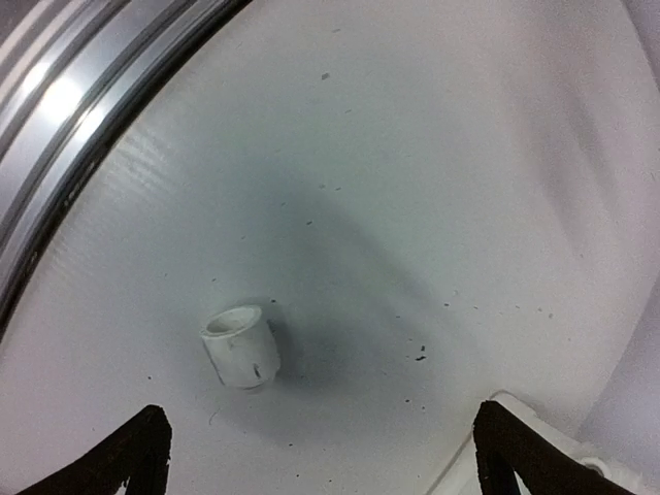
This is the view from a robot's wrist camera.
The breadth of the white fitting at 239,342 is about 31 mm.
